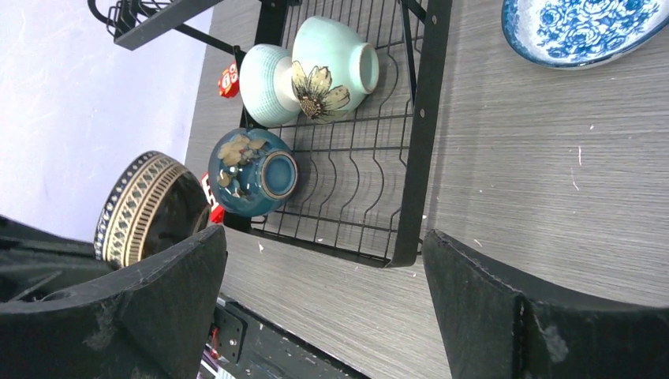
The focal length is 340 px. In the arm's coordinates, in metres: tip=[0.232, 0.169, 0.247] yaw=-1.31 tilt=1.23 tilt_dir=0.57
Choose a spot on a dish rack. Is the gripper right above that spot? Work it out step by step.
Dish rack: at (363, 154)
Spot straight below the gripper: (490, 257)
Offset right in the image ≈ -0.139 m
Offset up in the image ≈ 0.135 m
Image right, in the arm's axes = (cos(yaw), sin(yaw)) = (cos(-1.31), sin(-1.31)) = (0.258, -0.966)
Image up, in the arm's axes = (-sin(yaw), cos(yaw)) = (0.966, 0.258)
Move = offset right × image right + offset up × image up = -0.139 × (0.258, -0.966) + 0.135 × (0.966, 0.258) = (0.095, 0.169) m
New position = tip + move = (0.232, 0.169) + (0.095, 0.169) = (0.327, 0.338) m
Distance to move = √(0.095² + 0.169²) = 0.194 m
Lined up (within 0.02 m)? 0.194 ≥ 0.02, so no
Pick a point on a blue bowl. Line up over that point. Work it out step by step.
Blue bowl: at (252, 161)
Spot straight below the gripper: (490, 257)
Offset right in the image ≈ -0.224 m
Offset up in the image ≈ 0.118 m
Image right, in the arm's axes = (cos(yaw), sin(yaw)) = (cos(-1.31), sin(-1.31)) = (0.258, -0.966)
Image up, in the arm's axes = (-sin(yaw), cos(yaw)) = (0.966, 0.258)
Move = offset right × image right + offset up × image up = -0.224 × (0.258, -0.966) + 0.118 × (0.966, 0.258) = (0.056, 0.247) m
New position = tip + move = (0.232, 0.169) + (0.056, 0.247) = (0.288, 0.416) m
Distance to move = √(0.056² + 0.247²) = 0.253 m
Lined up before the move (within 0.02 m)? 0.253 ≥ 0.02, so no
